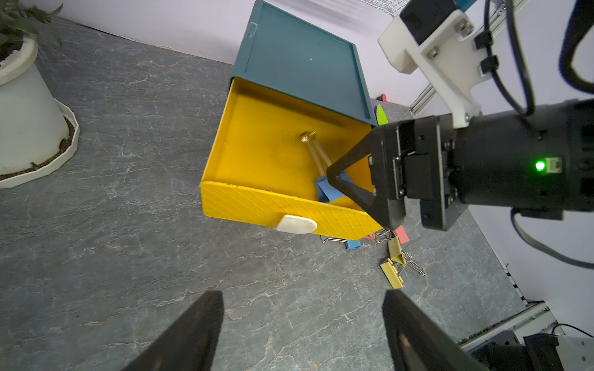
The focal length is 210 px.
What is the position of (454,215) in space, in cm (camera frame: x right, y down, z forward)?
(10.2, 2.0, 13.7)

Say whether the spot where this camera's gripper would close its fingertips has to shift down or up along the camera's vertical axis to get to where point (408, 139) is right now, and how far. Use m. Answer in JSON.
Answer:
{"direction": "up", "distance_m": 0.077}

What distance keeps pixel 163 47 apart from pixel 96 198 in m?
0.401

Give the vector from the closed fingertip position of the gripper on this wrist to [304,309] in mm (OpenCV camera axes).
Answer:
(8, 141, 242)

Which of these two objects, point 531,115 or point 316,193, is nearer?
point 531,115

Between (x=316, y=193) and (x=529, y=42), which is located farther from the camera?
(x=529, y=42)

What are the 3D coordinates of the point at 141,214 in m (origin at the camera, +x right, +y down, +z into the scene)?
(-0.243, 0.046, 0.321)

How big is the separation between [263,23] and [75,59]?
41.2 cm

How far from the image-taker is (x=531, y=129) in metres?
0.102

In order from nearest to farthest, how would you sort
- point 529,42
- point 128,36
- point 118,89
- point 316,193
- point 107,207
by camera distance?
point 316,193 → point 107,207 → point 118,89 → point 128,36 → point 529,42

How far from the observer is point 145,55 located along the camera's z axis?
19.16 inches

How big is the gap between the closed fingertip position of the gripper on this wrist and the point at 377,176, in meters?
0.092

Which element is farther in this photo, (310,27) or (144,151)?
(144,151)

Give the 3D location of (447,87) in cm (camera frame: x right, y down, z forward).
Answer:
(9.2, -5.5, 12.9)

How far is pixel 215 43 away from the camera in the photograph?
55.0 centimetres

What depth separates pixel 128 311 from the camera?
262mm

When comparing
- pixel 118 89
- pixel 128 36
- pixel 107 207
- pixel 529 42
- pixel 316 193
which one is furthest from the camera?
pixel 529 42

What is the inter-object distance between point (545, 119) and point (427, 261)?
46.6 cm

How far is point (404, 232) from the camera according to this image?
476mm

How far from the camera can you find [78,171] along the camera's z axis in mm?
319

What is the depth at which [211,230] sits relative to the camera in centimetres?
34.6

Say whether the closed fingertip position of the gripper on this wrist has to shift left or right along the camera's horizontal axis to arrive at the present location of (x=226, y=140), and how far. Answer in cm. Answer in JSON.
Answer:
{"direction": "left", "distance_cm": 8.7}

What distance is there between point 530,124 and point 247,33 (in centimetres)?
28.6

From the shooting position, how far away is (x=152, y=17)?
48.5 cm

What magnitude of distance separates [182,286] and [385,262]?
1.206 feet

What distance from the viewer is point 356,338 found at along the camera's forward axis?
343mm

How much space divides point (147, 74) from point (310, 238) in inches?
19.17
